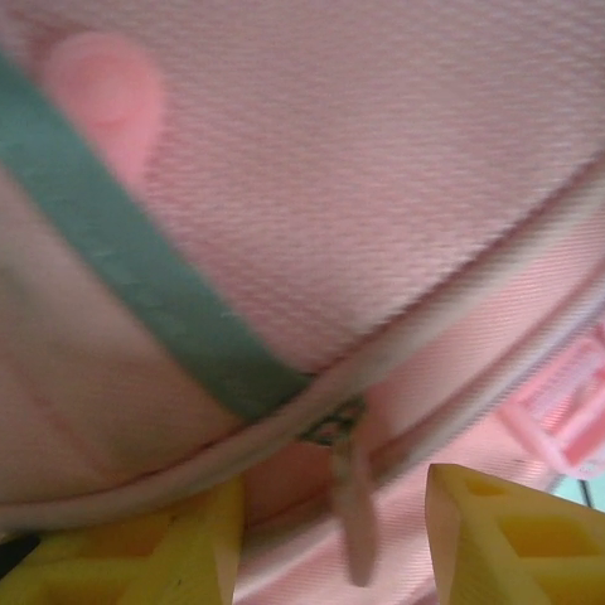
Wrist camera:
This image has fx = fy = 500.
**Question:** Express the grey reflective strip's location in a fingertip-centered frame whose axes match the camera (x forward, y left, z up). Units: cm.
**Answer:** [-3.7, 3.6, 5.4]

